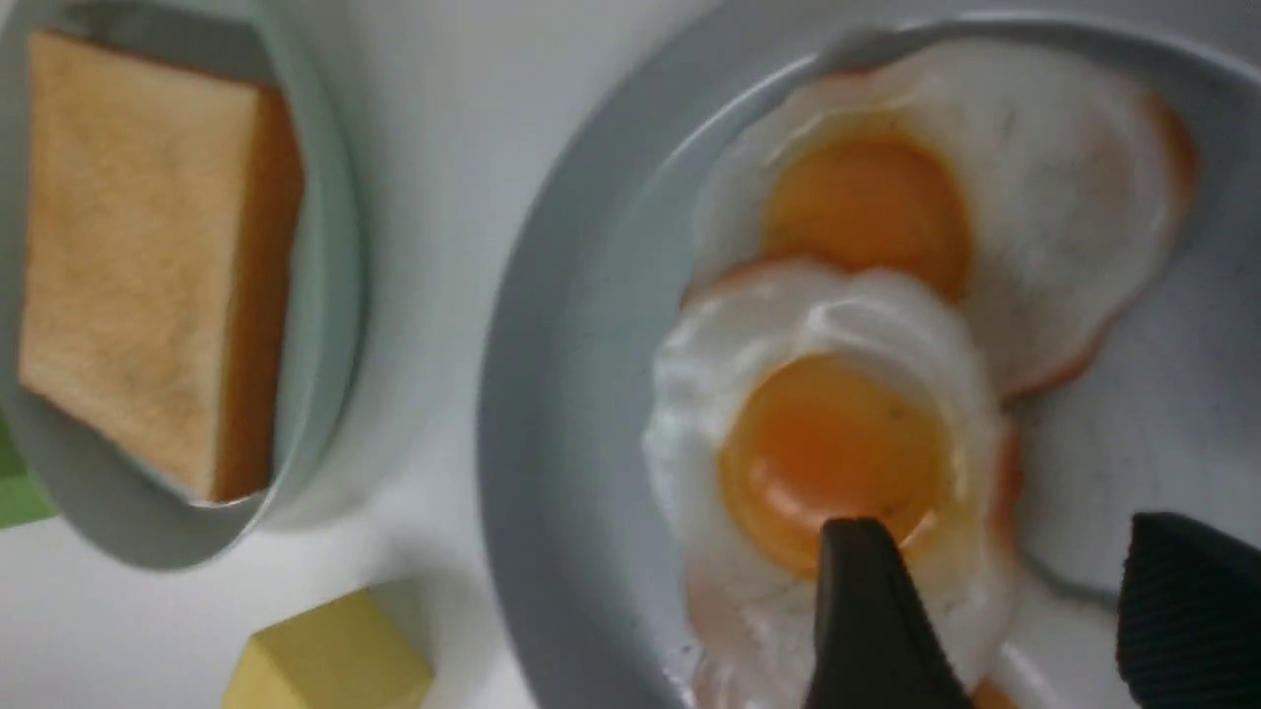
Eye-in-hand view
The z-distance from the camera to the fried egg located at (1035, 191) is one hundred forty-two millimetres.
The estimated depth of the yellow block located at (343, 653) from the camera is two hundred thirty-four millimetres.
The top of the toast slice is twenty-one millimetres above the table.
